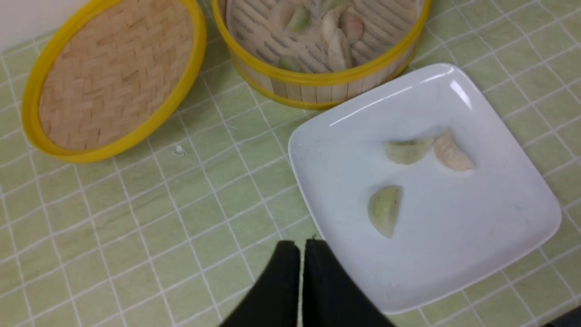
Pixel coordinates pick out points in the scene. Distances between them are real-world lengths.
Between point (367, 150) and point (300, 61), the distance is 134 mm.
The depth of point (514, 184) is 447 mm.
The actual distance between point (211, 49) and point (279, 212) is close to 244 mm.
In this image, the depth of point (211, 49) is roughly 550 mm.
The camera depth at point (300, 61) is 494 mm.
